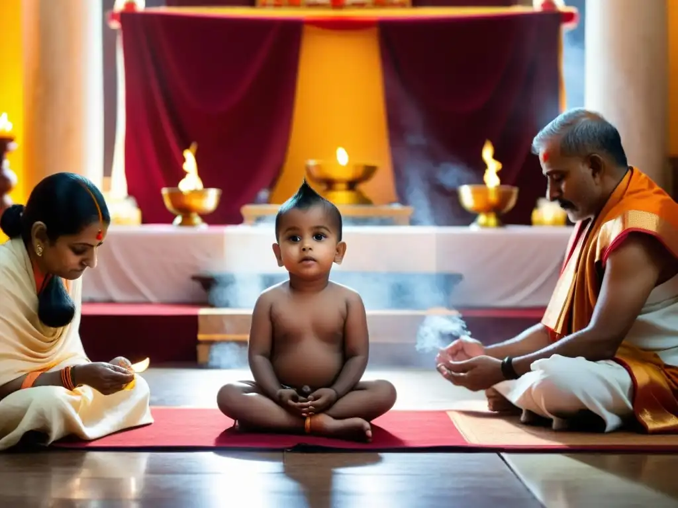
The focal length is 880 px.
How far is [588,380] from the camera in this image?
104 inches

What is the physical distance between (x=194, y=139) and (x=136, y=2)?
1.16 m

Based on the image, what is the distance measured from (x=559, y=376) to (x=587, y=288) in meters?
0.35

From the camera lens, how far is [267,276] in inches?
189

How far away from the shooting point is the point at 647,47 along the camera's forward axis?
19.5 feet

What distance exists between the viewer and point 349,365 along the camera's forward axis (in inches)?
107

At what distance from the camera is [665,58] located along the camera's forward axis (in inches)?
237

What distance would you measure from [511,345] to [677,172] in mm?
4176

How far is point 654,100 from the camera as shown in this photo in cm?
600

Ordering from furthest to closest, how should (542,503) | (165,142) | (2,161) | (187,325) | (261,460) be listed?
(165,142) → (2,161) → (187,325) → (261,460) → (542,503)

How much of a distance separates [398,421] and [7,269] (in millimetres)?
1299

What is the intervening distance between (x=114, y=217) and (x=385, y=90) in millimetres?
2369

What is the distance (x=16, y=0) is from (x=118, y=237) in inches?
124

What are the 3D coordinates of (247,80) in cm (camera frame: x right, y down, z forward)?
(-71, -136, 692)

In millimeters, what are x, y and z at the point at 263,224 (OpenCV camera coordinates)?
(-472, -183, 5492)

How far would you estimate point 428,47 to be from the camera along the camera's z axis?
273 inches

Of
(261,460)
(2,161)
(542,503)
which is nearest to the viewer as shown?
(542,503)

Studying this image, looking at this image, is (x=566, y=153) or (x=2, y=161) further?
(x=2, y=161)

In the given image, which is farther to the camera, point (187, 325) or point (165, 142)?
point (165, 142)

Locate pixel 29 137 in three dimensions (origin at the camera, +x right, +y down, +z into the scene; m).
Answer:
(-2.23, -0.84, 6.37)

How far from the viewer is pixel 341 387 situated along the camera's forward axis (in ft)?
8.73

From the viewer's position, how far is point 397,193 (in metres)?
7.16

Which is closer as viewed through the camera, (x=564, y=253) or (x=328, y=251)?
(x=328, y=251)
